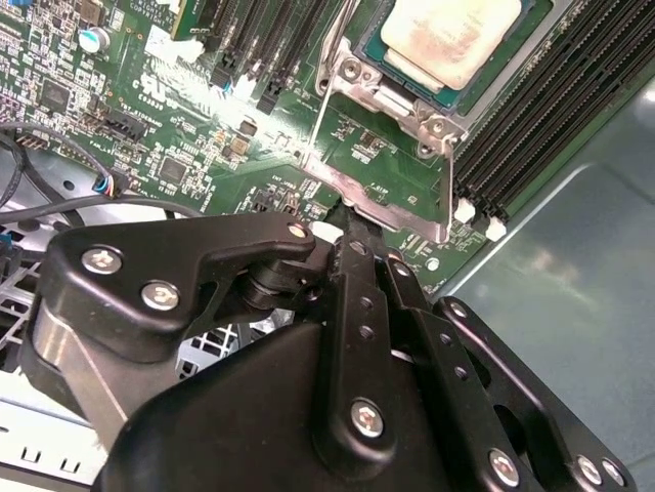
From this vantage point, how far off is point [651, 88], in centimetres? 17.3 centimetres, roughly.
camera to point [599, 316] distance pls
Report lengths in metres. Around 0.206 metres.
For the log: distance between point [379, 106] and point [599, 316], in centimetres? Around 15.5 centimetres, point to point.
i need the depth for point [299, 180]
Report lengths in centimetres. About 20.4 centimetres from the camera.
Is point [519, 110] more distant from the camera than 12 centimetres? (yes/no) yes
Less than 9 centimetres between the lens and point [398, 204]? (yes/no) no
